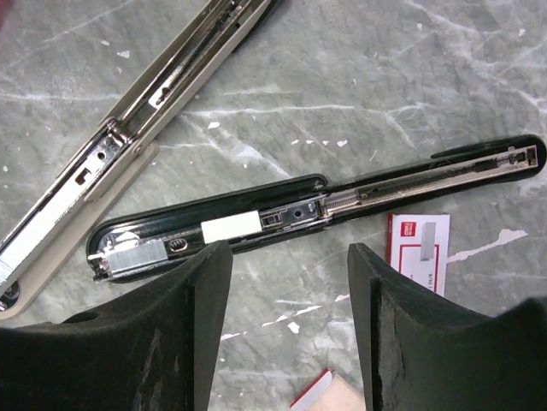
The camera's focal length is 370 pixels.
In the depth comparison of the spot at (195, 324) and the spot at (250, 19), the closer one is the spot at (195, 324).
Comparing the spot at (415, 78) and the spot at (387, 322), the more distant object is the spot at (415, 78).
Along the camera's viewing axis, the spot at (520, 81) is 23.4 cm out.
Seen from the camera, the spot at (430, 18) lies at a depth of 22.9 cm.
